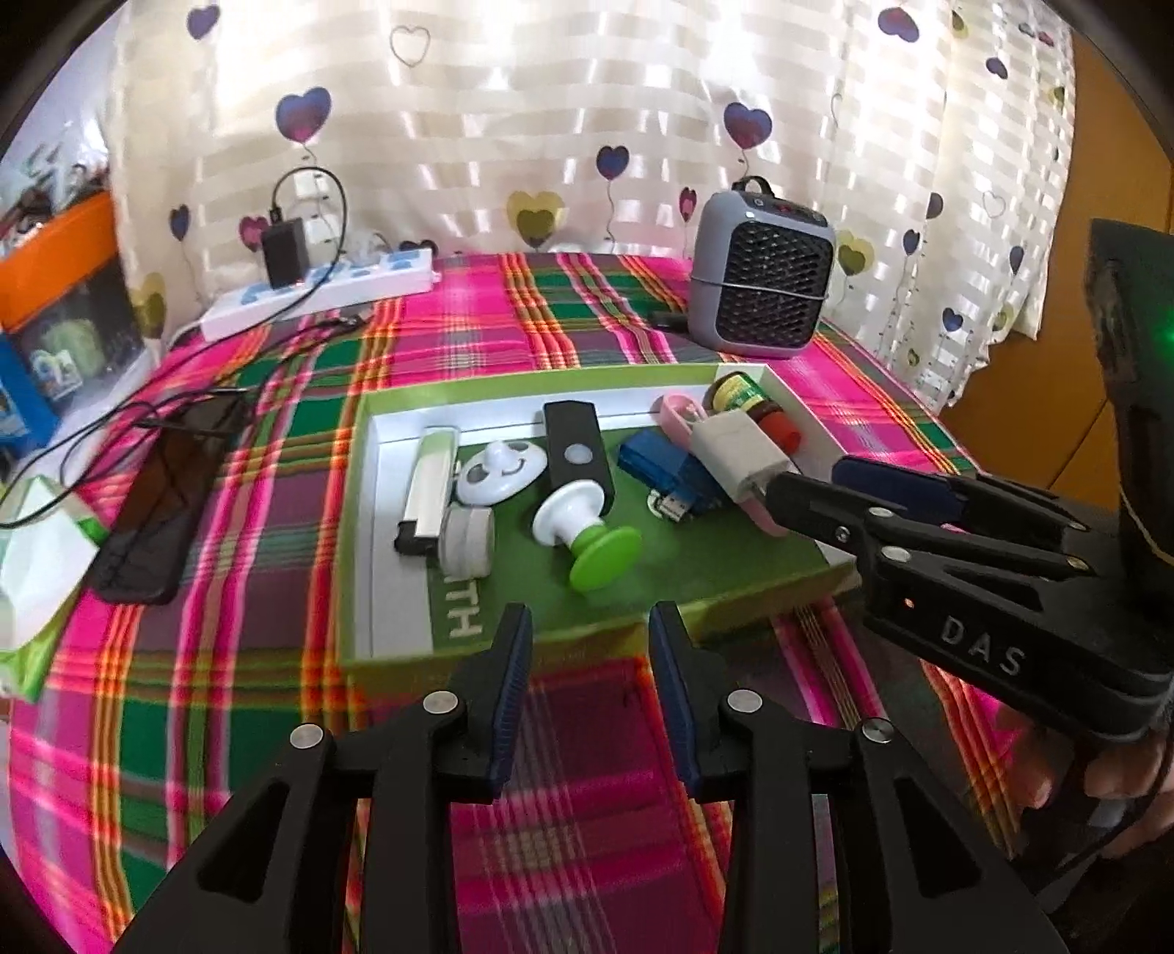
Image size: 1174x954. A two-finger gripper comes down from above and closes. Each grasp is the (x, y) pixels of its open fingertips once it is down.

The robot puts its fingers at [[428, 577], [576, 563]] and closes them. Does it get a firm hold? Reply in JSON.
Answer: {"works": false, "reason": "finger_hits_object"}

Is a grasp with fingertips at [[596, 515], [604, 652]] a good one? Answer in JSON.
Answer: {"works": false, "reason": "blocked"}

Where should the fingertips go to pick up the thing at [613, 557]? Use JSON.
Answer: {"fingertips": [[564, 542], [639, 619]]}

